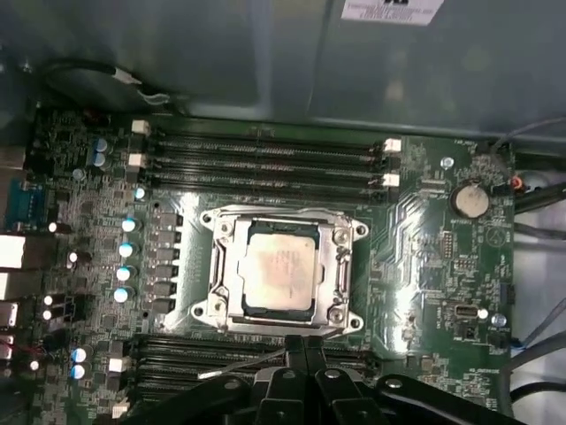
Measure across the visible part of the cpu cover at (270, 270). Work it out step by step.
Real span ≈ 8.3 cm
Edge pixels: (210, 267), (350, 275)
Apparent span = √((350 - 210)² + (275 - 267)²) = 140 px
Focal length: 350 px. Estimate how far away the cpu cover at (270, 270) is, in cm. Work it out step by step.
Depth = focal length · real span / apparent span = 350 · 8.3 / 140 = 20.8 cm
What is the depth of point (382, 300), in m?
0.212
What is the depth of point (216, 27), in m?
0.133
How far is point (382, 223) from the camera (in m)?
0.215
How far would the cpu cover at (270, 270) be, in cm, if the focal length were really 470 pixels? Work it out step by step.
Depth = focal length · real span / apparent span = 470 · 8.3 / 140 = 27.9 cm
